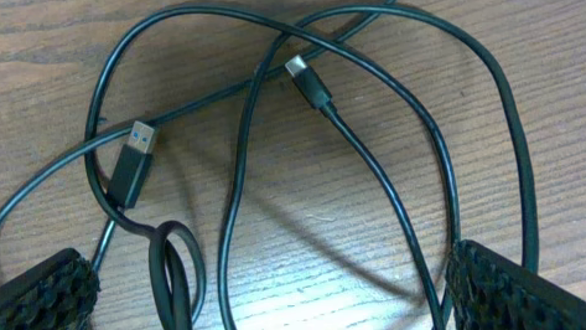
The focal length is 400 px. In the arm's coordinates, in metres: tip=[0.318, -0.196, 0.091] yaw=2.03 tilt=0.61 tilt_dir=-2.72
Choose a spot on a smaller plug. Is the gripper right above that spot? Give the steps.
Smaller plug: at (304, 80)
Spot straight below the gripper: (258, 230)
Error right in the image: about 0.018 m
Error up in the image: about 0.067 m
Image right, in the arm's axes = (cos(yaw), sin(yaw)) = (cos(2.03), sin(2.03)) = (-0.443, 0.896)
Image up, in the arm's axes = (-sin(yaw), cos(yaw)) = (-0.896, -0.443)
Move = error right * image right + error up * image up = 0.018 * (-0.443, 0.896) + 0.067 * (-0.896, -0.443) = (-0.068, -0.014) m
Goal = tip + move = (0.318, -0.196) + (-0.068, -0.014) = (0.250, -0.210) m
Distance to move = sqrt((-0.068)^2 + (-0.014)^2) = 0.069 m
Lined up (within 0.02 m)? 0.069 >= 0.02, so no
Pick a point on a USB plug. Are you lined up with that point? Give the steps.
USB plug: at (130, 155)
Spot straight below the gripper: (258, 230)
Error right in the image: about -0.060 m
Error up in the image: about 0.033 m
Image right, in the arm's axes = (cos(yaw), sin(yaw)) = (cos(2.03), sin(2.03)) = (-0.443, 0.896)
Image up, in the arm's axes = (-sin(yaw), cos(yaw)) = (-0.896, -0.443)
Move = error right * image right + error up * image up = -0.060 * (-0.443, 0.896) + 0.033 * (-0.896, -0.443) = (-0.003, -0.068) m
Goal = tip + move = (0.318, -0.196) + (-0.003, -0.068) = (0.315, -0.264) m
Distance to move = sqrt((-0.003)^2 + (-0.068)^2) = 0.068 m
Lined up (within 0.02 m)? 0.068 >= 0.02, so no
